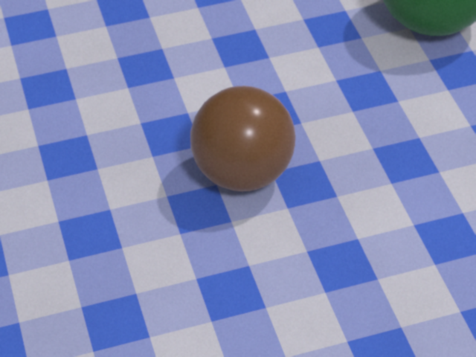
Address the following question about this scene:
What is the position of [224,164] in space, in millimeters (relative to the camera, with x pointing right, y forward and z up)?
(-5, 439, 5)

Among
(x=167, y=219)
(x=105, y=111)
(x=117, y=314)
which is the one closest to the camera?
(x=117, y=314)

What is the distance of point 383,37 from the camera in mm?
525

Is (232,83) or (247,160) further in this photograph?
(232,83)

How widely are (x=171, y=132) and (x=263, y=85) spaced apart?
0.05 metres

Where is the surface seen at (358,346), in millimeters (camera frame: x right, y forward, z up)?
(41, 413, -58)

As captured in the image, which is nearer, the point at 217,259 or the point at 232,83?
the point at 217,259

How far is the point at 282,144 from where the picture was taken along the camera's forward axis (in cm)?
44.2

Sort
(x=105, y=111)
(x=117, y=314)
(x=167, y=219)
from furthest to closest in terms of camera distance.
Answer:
(x=105, y=111) > (x=167, y=219) > (x=117, y=314)

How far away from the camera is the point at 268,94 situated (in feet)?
1.47

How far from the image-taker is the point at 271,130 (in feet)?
1.44

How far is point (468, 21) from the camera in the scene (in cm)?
50.4

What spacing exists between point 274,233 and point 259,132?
4.0cm

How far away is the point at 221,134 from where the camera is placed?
1.433ft

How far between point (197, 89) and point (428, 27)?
0.10m

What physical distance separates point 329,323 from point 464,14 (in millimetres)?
155

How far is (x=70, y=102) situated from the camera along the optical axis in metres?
0.50

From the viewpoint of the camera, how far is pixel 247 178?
1.451ft

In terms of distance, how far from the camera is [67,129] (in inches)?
19.24

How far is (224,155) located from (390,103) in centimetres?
9.2

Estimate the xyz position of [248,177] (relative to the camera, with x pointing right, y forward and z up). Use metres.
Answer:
(0.004, 0.442, 0.000)

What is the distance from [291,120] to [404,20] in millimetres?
89

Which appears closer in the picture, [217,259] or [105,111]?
[217,259]
